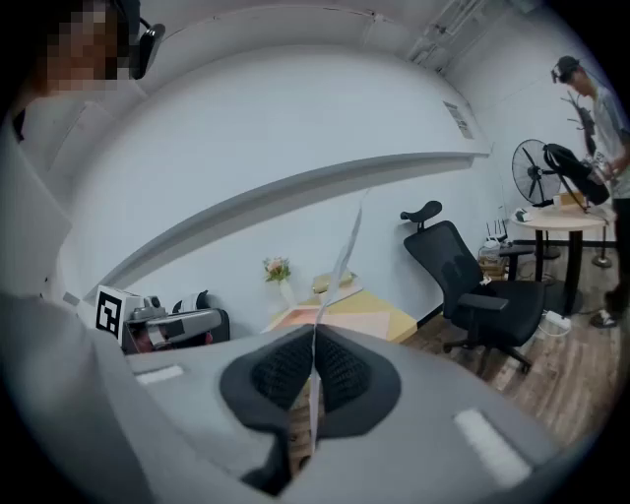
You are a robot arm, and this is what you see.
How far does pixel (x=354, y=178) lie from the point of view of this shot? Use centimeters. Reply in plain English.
Seen from the camera, pixel (x=354, y=178) lies at a depth of 101.8 cm.
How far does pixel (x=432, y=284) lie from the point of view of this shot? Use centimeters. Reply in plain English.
Seen from the camera, pixel (x=432, y=284) lies at a depth of 117.7 cm.
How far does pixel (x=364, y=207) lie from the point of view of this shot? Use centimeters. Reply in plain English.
Seen from the camera, pixel (x=364, y=207) lies at a depth of 103.7 cm.
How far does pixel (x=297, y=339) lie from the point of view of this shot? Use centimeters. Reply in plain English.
Seen from the camera, pixel (x=297, y=339) lies at a depth of 9.0 cm.
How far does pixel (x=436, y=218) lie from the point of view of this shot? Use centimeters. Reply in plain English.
Seen from the camera, pixel (x=436, y=218) lies at a depth of 115.5 cm.
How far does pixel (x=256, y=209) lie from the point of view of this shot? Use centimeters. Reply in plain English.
Seen from the camera, pixel (x=256, y=209) lies at a depth of 92.5 cm.
